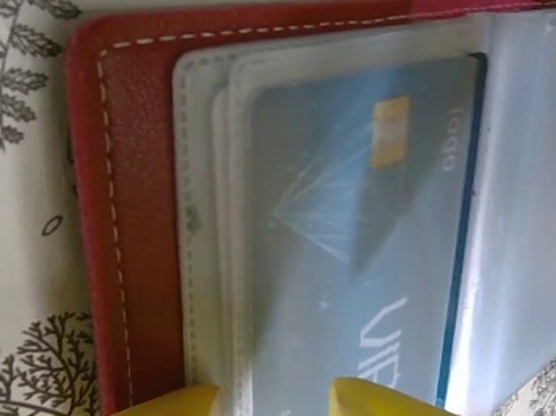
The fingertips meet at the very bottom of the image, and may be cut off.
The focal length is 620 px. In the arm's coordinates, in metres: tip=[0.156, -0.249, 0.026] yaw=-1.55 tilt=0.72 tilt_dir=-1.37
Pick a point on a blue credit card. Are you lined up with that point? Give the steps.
Blue credit card: at (359, 159)
Where the gripper would land if it went straight down: (249, 391)
Error right in the picture ≈ 0.023 m
Error up in the picture ≈ 0.034 m
Picture right, in the arm's axes = (cos(yaw), sin(yaw)) = (cos(-1.55), sin(-1.55)) = (0.021, -1.000)
Picture up, in the arm's axes = (-sin(yaw), cos(yaw)) = (1.000, 0.021)
Move = error right × picture right + error up × picture up = 0.023 × (0.021, -1.000) + 0.034 × (1.000, 0.021) = (0.034, -0.022) m
New position = tip + move = (0.156, -0.249) + (0.034, -0.022) = (0.190, -0.271) m
Distance to move = √(0.034² + (-0.022)²) = 0.040 m
Lined up (within 0.02 m)? 0.040 ≥ 0.02, so no
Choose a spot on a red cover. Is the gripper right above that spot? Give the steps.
Red cover: at (123, 56)
Where the gripper would land if it went straight down: (249, 391)
Error right in the picture ≈ -0.016 m
Error up in the picture ≈ 0.053 m
Picture right, in the arm's axes = (cos(yaw), sin(yaw)) = (cos(-1.55), sin(-1.55)) = (0.021, -1.000)
Picture up, in the arm's axes = (-sin(yaw), cos(yaw)) = (1.000, 0.021)
Move = error right × picture right + error up × picture up = -0.016 × (0.021, -1.000) + 0.053 × (1.000, 0.021) = (0.053, 0.017) m
New position = tip + move = (0.156, -0.249) + (0.053, 0.017) = (0.209, -0.232) m
Distance to move = √(0.053² + 0.017²) = 0.056 m
Lined up (within 0.02 m)? 0.056 ≥ 0.02, so no
